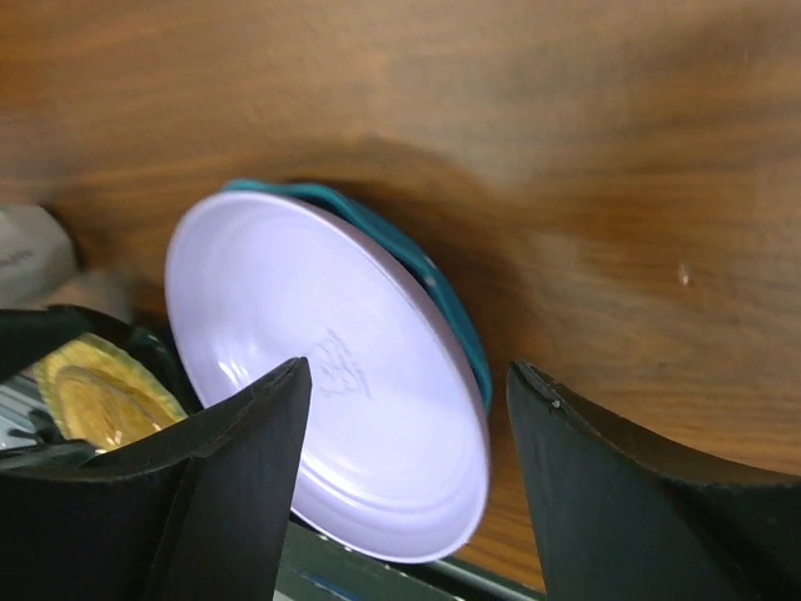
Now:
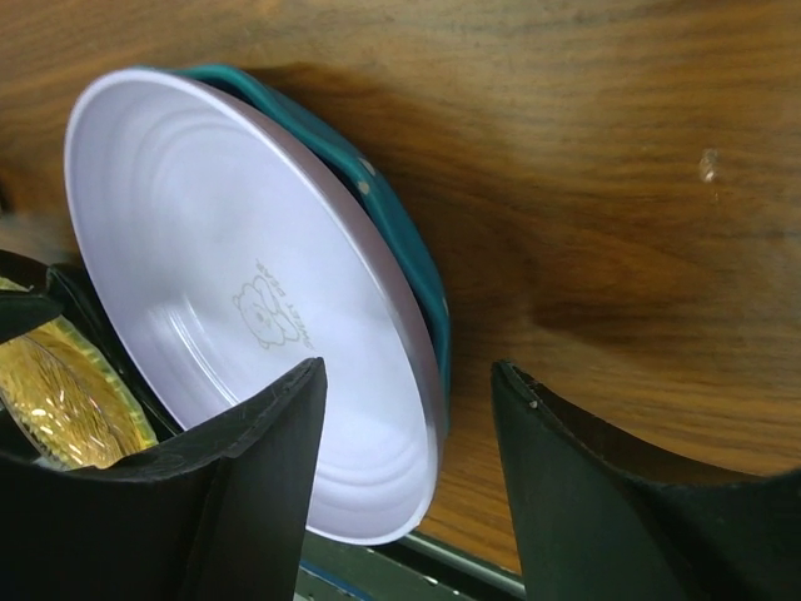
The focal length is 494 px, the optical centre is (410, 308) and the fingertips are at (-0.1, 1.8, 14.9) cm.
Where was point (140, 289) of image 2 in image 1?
[217, 348]
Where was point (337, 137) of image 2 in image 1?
[407, 241]
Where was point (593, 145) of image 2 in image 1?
[600, 254]
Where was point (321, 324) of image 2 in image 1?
[381, 379]
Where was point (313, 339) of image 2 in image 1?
[373, 390]
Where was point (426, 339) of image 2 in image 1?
[473, 382]
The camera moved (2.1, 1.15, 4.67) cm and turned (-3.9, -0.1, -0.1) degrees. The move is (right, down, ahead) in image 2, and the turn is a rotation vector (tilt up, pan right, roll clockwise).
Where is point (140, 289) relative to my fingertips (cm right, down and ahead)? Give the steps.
Match in image 1: (217, 348)
Lens distortion: small
With the camera's turn undone = (217, 348) rotated by (3.9, 0.1, 0.1) degrees = (219, 314)
Disparity in x = 219 - 140 = 79 px
Pixels from centre = 219 - 410 = -191 px
Depth = (focal length × move right - pixels from centre × move ahead) / disparity = (494 × 2.1 - (-191) × 4.67) / 79 = (1037.4 - (-891.97)) / 79 = 1929.37 / 79 = 24.4 cm
Right of the camera ≈ -13.5 cm
Down from the camera ≈ -0.9 cm
From the fingertips = (right, down, depth) - fingertips = (-13.5, -0.9, 24.4) - (-0.1, 1.8, 14.9) = (-13.4, -2.7, 9.5) cm
Between the fingers? no
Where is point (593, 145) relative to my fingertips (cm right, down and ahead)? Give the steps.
Match in image 1: (600, 254)
Lens distortion: small
With the camera's turn undone = (600, 254) rotated by (3.9, 0.1, 0.1) degrees = (603, 220)
Disparity in y = 220 - 145 = 75 px
Pixels from centre = 220 - 308 = -88 px
Depth = (focal length × move down - pixels from centre × move ahead) / disparity = (494 × 1.15 - (-88) × 4.67) / 75 = (568.1 - (-410.96)) / 75 = 979.06 / 75 = 13.1 cm
Right of the camera = (x - centre x) × depth / focal length = (593 - 410) × 13.1 / 494 = 4.9 cm
Down from the camera = (y - centre y) × depth / focal length = (145 - 308) × 13.1 / 494 = -4.3 cm
From the fingertips = (right, down, depth) - fingertips = (4.9, -4.3, 13.1) - (-0.1, 1.8, 14.9) = (5.0, -6.1, -1.8) cm
Between the fingers? no
